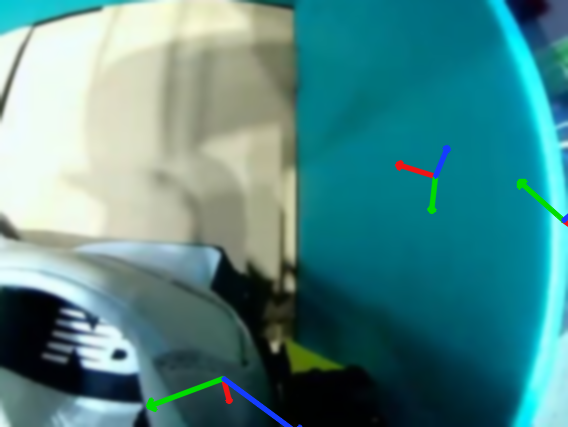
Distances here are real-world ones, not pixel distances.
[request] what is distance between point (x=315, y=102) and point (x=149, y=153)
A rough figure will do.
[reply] 4in.
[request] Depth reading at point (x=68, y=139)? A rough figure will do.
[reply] 5in.
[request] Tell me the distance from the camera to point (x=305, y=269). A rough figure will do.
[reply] 6in.
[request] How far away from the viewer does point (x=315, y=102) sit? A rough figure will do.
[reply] 5in.
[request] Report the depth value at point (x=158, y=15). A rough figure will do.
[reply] 6in.
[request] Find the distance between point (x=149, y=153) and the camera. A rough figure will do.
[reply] 6in.
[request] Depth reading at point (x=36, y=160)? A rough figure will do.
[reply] 5in.
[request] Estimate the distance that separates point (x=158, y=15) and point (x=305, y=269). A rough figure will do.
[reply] 8in.
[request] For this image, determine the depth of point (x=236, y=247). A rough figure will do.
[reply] 6in.
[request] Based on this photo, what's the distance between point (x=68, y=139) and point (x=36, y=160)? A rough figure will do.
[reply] 1in.
